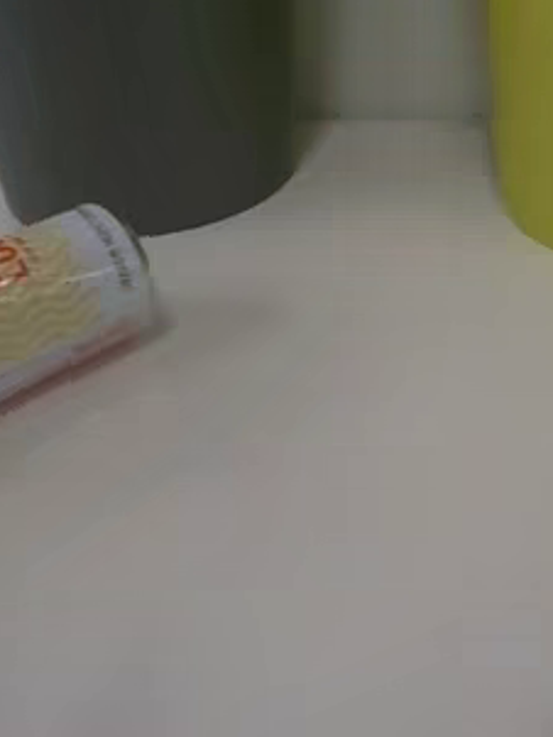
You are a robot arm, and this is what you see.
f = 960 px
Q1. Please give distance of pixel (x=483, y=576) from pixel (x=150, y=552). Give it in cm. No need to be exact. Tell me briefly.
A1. It's about 9 centimeters.

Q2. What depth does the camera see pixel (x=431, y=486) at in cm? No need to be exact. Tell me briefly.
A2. Maybe 29 centimeters.

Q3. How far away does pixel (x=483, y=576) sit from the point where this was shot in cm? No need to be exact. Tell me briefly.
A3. That's 26 centimeters.

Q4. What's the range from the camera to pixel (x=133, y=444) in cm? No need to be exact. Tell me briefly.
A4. It's about 32 centimeters away.

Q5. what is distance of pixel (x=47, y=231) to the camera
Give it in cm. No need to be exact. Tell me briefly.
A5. Roughly 34 centimeters.

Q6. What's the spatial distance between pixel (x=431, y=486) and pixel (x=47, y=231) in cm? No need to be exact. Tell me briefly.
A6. The distance is about 16 centimeters.

